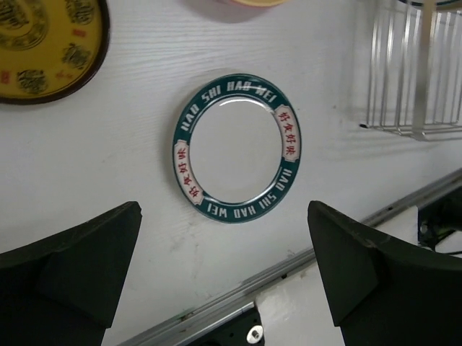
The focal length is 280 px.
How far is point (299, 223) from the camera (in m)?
0.427
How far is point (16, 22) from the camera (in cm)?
22.9
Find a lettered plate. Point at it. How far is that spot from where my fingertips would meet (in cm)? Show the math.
Where the fingertips would meet: at (221, 207), depth ≈ 14.9 cm
Lettered plate: at (236, 148), depth ≈ 34.7 cm
Forward = object depth - fingertip depth = 34.7 - 14.9 = 19.8 cm
Right of the fingertips ≈ 1.0 cm
Down from the fingertips ≈ -5.2 cm
Total distance = √(forward² + right² + down²) = √(19.8² + 1.0² + (-5.2)²) = 20.5 cm
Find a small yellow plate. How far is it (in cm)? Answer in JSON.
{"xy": [53, 40], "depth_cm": 24.1}
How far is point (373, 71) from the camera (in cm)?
45.3
